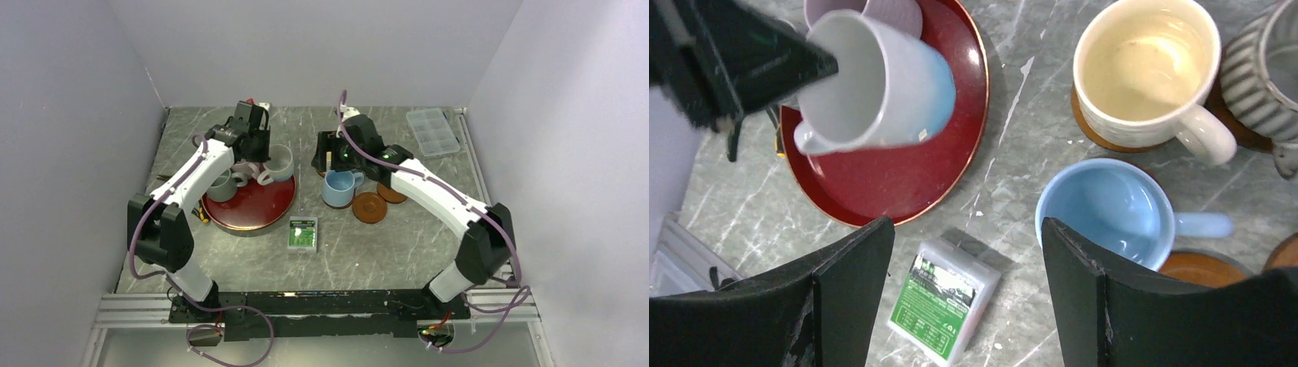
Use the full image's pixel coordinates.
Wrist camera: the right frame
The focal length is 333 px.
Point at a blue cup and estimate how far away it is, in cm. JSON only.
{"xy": [1104, 206], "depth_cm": 30.6}
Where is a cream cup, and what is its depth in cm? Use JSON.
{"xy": [1143, 65], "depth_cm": 28.8}
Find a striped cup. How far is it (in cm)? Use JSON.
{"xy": [1261, 69], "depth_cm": 20.5}
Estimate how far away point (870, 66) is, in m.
0.264
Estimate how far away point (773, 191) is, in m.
0.489
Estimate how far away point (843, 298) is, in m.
0.096
